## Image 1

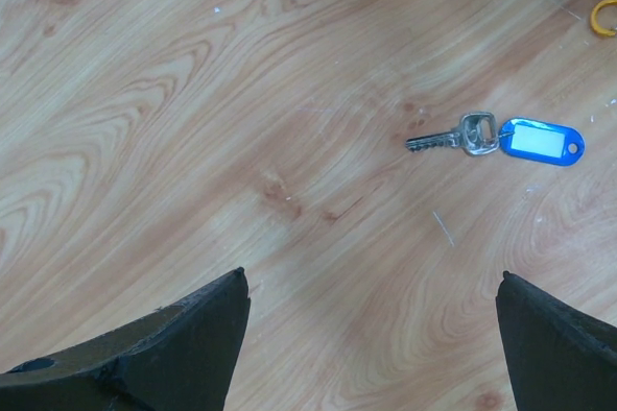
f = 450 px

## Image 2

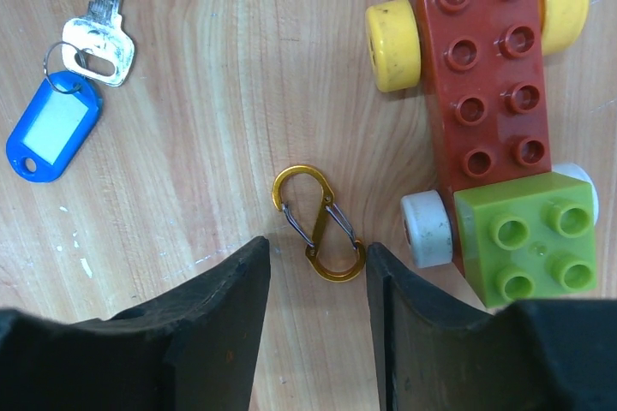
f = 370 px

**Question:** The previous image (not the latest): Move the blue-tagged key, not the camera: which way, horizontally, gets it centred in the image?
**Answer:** left

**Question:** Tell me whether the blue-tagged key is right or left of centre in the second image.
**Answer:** left

